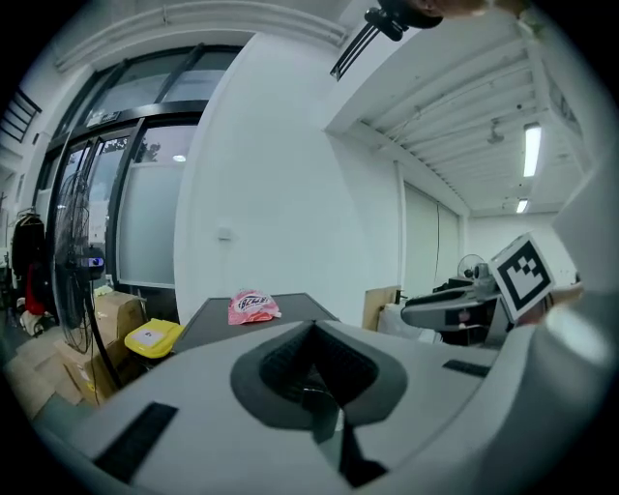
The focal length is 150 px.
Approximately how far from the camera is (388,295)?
159.4cm

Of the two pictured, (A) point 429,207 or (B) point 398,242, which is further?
(A) point 429,207

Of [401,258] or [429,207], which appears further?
[429,207]

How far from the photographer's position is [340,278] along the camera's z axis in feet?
4.561

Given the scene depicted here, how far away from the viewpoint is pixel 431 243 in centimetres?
232.8

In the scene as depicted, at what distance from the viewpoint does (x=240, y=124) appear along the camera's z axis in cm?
95.2

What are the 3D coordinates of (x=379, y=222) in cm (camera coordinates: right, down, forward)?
(79.8, -27.9, 156.6)

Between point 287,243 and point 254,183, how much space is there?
54.7 cm

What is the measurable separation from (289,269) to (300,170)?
856 millimetres

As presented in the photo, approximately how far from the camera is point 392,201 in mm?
1651

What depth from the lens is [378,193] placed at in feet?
5.087

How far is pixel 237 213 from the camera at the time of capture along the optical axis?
101.5 centimetres

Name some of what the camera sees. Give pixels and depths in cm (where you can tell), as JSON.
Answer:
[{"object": "pink bag", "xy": [252, 307], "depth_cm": 55.4}, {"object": "washing machine", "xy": [291, 307], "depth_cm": 67.1}, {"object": "yellow box", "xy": [151, 337]}]

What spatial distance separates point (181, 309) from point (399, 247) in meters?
2.374

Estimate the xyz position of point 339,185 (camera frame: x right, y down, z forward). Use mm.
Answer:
(293, -605, 1341)

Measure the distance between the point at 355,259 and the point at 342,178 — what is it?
2.717 feet

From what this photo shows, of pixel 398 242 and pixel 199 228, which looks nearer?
pixel 199 228

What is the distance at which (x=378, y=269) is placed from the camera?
1.582 metres
